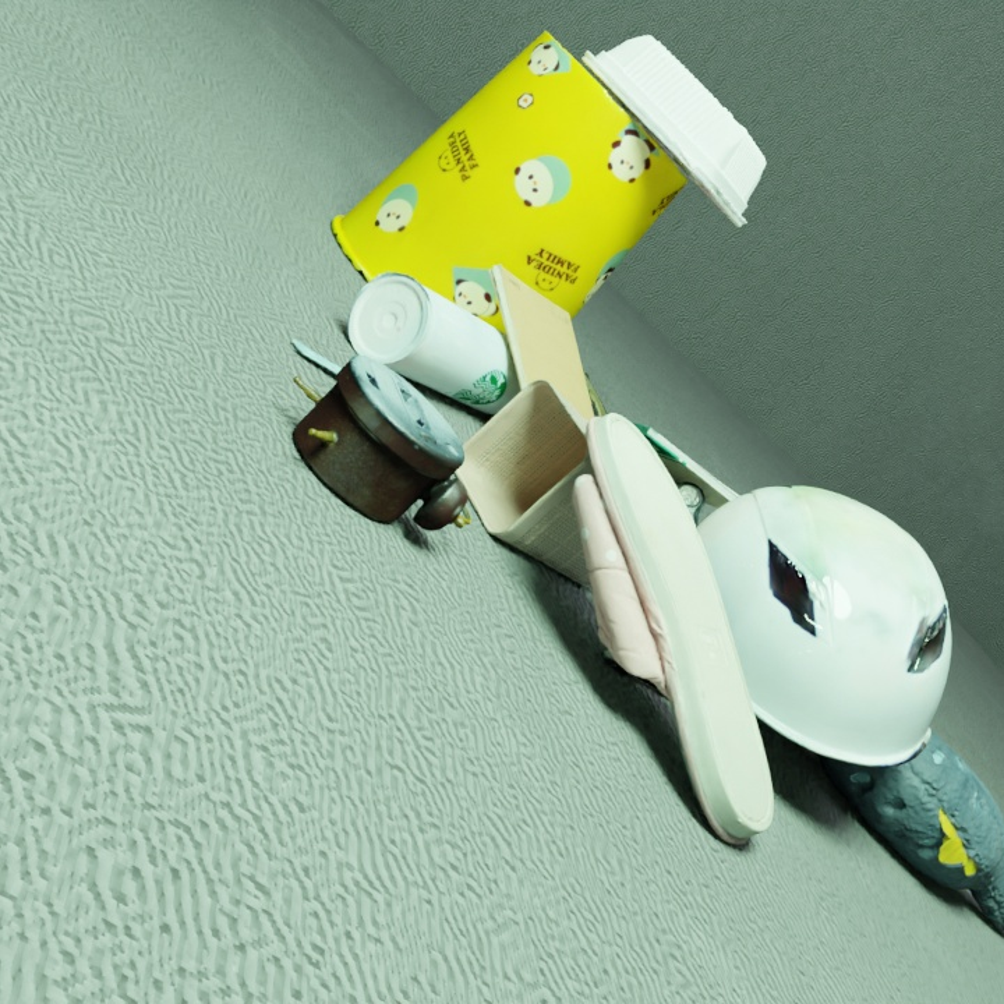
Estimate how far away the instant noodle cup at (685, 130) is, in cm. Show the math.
Endpoints: (588, 52), (745, 220)
True size ≈ 20.0 cm
Size in pixels = √((745 − 588)² + (220 − 52)²) = 230 px
Focal length ≈ 1280 px
Depth = focal length × true size ÷ size in pixels = 1280 × 20.0 ÷ 230 = 111.3 cm
